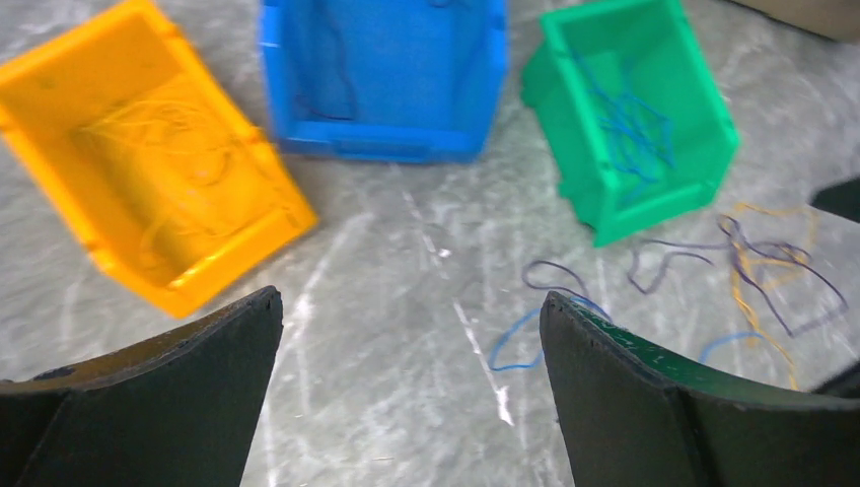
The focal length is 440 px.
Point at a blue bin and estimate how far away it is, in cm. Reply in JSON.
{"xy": [386, 68], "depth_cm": 37.9}
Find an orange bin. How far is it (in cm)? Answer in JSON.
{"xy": [162, 178], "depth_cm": 33.9}
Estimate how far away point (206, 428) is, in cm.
9.8
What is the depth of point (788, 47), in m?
0.46
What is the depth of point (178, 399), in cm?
8.7
